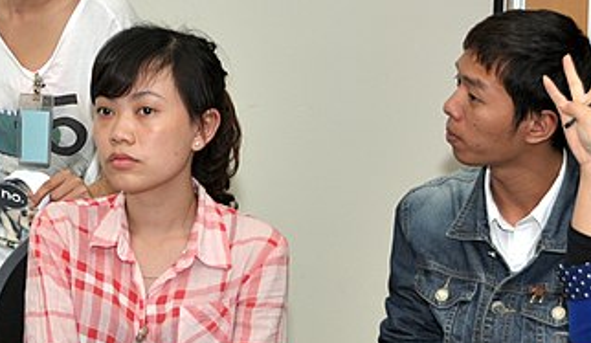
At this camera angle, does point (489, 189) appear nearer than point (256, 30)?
Yes

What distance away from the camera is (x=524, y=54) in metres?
2.52

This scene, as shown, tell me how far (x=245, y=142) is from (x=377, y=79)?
17.4 inches

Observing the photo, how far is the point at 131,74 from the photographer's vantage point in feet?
7.83

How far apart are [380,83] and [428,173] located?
0.31 metres

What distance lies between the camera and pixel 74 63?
2757 mm

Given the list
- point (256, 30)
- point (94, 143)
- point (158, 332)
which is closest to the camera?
point (158, 332)

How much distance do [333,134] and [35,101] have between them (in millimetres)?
1527

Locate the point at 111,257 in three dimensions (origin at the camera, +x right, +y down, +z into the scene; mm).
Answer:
(-325, 153, 2366)

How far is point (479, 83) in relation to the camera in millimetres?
2541

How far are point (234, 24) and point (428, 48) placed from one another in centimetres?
59

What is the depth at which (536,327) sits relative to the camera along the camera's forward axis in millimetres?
2387

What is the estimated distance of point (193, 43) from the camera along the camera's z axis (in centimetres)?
247

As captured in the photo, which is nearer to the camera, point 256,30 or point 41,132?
point 41,132

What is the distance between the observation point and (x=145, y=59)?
2.40 metres

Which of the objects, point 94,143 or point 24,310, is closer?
point 24,310

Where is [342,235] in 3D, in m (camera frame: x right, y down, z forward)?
(0.14, 0.20, 4.16)

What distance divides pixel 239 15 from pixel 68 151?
4.65ft

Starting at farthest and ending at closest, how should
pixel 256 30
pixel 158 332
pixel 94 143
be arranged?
pixel 256 30 → pixel 94 143 → pixel 158 332

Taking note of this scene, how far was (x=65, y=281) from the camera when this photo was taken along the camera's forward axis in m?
2.32

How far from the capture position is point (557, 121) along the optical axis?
8.21 feet

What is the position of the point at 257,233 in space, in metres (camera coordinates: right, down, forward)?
(-0.07, 0.11, 2.40)

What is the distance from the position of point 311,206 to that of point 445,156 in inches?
17.0
